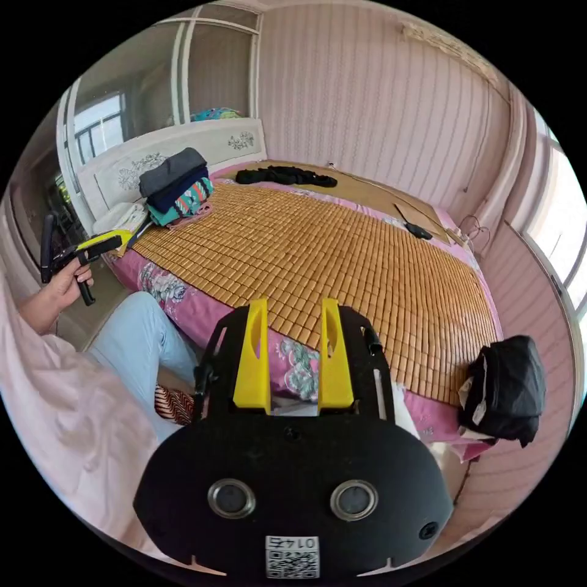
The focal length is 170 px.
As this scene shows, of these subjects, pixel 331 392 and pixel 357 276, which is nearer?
pixel 331 392

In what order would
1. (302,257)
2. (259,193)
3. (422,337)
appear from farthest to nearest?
(259,193)
(302,257)
(422,337)

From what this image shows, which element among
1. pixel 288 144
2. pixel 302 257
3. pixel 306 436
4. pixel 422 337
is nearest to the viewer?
pixel 306 436

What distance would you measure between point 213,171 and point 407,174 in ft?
5.908

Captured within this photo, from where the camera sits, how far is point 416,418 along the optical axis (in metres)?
0.279

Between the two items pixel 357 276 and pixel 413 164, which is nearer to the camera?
pixel 357 276

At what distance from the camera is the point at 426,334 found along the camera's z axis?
0.413 m

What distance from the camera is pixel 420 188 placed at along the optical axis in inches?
47.16

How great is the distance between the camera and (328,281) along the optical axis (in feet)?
1.661

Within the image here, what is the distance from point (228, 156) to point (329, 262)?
1537 mm

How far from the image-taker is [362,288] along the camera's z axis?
1.628 ft

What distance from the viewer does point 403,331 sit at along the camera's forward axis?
0.419m

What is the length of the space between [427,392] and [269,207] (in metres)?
0.954

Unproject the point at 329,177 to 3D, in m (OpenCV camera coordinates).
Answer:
(0.250, -0.893, 1.060)

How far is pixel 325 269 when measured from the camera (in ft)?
1.756

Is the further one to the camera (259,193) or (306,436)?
(259,193)

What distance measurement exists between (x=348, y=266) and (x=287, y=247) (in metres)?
0.223

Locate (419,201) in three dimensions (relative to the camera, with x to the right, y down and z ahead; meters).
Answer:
(1.158, -0.910, 1.190)

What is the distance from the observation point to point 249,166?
1.319 m

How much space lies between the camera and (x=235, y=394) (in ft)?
0.198

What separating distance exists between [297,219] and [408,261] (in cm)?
51.5

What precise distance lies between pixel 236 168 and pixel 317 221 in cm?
122.3

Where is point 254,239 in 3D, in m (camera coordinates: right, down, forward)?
(-0.154, -0.223, 0.614)
